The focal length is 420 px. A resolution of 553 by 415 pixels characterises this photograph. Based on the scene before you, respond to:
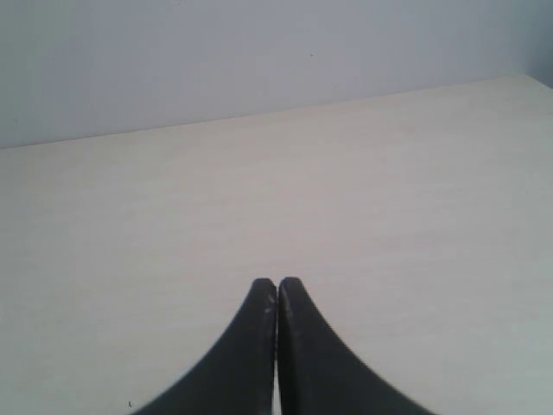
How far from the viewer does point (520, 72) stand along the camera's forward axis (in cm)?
68.2

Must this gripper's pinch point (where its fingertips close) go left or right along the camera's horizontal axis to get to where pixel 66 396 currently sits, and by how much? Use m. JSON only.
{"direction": "left", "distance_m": 0.148}

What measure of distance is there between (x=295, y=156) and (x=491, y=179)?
227 millimetres

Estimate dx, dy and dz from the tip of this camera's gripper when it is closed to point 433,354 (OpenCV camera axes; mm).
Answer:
(112, 83, 182)

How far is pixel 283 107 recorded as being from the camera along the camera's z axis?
0.685 metres

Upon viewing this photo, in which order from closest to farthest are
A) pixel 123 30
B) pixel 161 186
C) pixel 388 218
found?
1. pixel 388 218
2. pixel 161 186
3. pixel 123 30

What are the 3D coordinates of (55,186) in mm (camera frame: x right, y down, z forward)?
(-287, -6, 562)

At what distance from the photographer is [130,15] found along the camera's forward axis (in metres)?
0.586

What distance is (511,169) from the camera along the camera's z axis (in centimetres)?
47.4

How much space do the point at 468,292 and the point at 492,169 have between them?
194mm

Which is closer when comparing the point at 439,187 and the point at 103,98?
the point at 439,187

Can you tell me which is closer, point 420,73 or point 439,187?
point 439,187

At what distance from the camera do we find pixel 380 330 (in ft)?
1.057

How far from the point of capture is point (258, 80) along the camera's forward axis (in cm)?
65.6

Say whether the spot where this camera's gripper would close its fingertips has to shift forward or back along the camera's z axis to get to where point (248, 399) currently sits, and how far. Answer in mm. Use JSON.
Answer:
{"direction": "back", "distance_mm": 56}

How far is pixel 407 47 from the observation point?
2.109ft

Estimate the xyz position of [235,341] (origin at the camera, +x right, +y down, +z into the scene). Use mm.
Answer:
(-8, 29, 84)

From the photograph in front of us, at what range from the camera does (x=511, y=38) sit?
2.127 ft

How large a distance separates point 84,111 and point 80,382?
1.518ft

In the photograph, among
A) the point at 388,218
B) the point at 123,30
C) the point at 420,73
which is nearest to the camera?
the point at 388,218

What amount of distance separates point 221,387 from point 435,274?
1.081 ft

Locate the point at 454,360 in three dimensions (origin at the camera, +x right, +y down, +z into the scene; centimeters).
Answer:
(12.4, 11.7, 29.6)

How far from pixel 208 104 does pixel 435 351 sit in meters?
0.496

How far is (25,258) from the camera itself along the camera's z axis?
0.441m

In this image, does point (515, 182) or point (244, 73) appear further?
point (244, 73)

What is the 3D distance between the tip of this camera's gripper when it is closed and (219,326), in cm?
23.9
